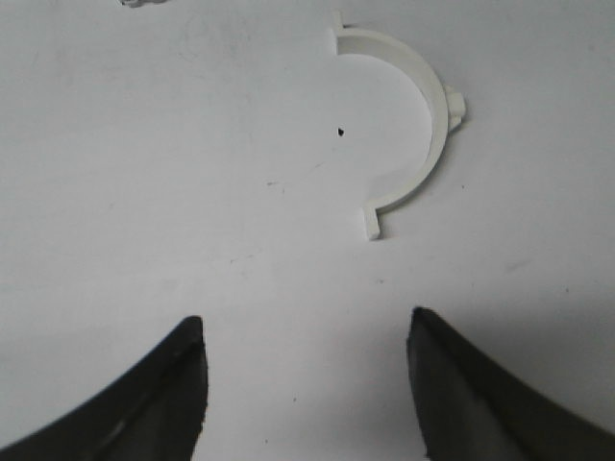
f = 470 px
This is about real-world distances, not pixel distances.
Input: How long would a straight line from pixel (50, 337) to pixel (307, 114) be? Use a full sentence.
Output: Taking depth into account, pixel (50, 337) and pixel (307, 114) are 219 mm apart.
Input: How much distance separates the camera from pixel (413, 224)? Tell me briefly.
Output: From the lens, pixel (413, 224) is about 301 mm away.
Input: Please tell me whether pixel (175, 370) or pixel (388, 410) is farther from the camera. Use a full sentence.
Output: In this photo, of pixel (175, 370) and pixel (388, 410), the more distant one is pixel (388, 410).
Input: From where this photo was taken, how far away is pixel (222, 226)? Tell me briefly.
Output: In camera coordinates, pixel (222, 226) has a depth of 310 mm.
